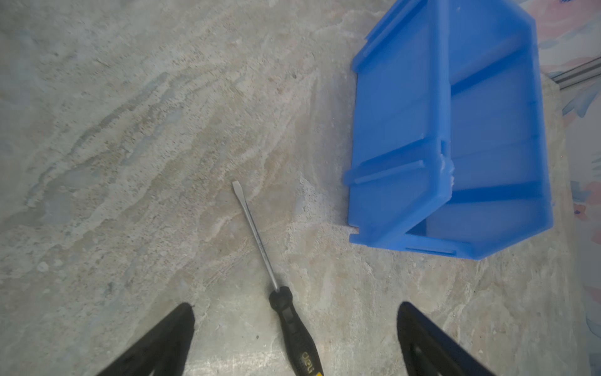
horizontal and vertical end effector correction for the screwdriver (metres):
right: 0.004 / down: 0.105
